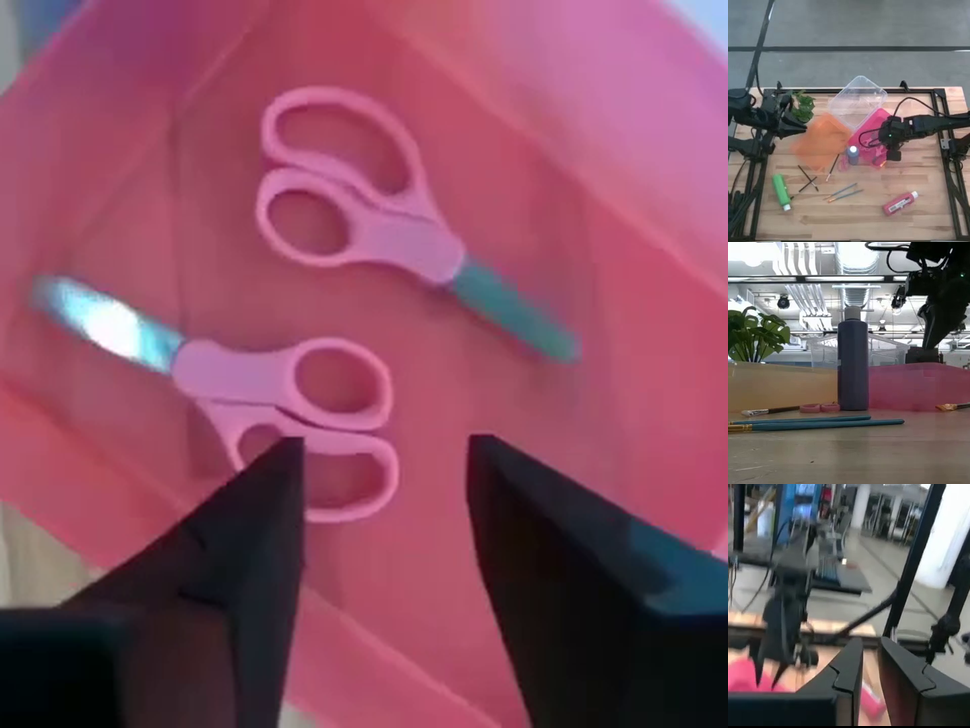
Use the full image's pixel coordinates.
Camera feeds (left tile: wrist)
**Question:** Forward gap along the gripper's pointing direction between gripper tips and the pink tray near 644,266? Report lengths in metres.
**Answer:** Approx. 0.133 m.

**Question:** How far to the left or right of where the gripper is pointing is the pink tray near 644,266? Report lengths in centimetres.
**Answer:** 9.8 cm to the right, roughly.

